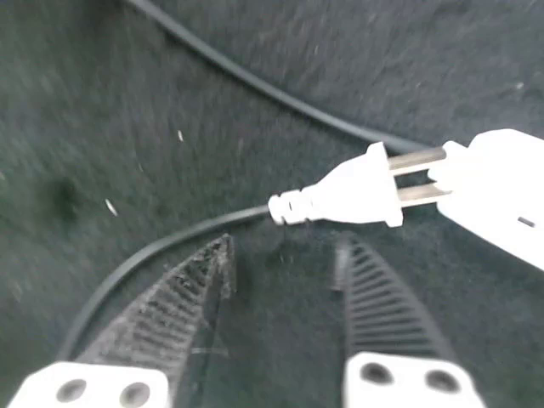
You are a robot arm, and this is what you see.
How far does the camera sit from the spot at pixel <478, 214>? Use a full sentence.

Relative to the camera, the spot at pixel <478, 214> sits at a depth of 0.10 m.

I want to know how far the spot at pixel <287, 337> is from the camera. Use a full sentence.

From the viewpoint of this photo, the spot at pixel <287, 337> is 0.13 m away.

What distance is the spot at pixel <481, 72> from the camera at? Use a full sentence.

The depth at the spot at pixel <481, 72> is 0.11 m.

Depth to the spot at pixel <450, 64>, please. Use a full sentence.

Seen from the camera, the spot at pixel <450, 64> lies at a depth of 0.11 m.

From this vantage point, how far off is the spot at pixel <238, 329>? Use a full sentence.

The spot at pixel <238, 329> appears at a camera distance of 0.13 m.

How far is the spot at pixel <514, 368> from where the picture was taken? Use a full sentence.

From the viewpoint of this photo, the spot at pixel <514, 368> is 0.12 m away.

